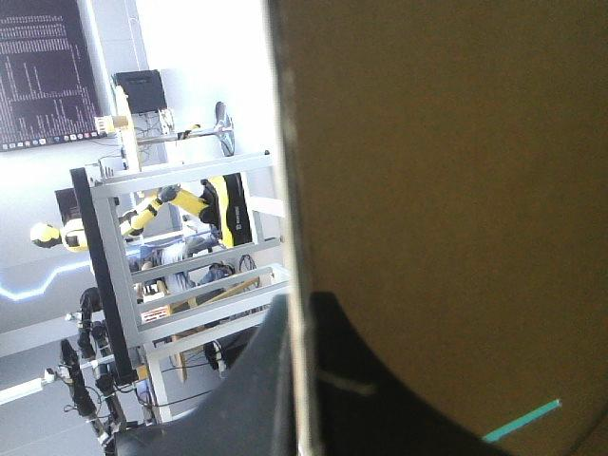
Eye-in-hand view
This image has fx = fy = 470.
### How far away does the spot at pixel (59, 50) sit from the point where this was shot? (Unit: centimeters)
497.1 centimeters

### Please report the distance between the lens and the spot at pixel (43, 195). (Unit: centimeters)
507.5 centimeters

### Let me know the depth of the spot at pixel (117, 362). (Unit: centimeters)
170.1 centimeters

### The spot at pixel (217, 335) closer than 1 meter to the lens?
nope

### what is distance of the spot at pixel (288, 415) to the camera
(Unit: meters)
0.068 meters

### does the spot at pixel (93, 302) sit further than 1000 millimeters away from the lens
yep

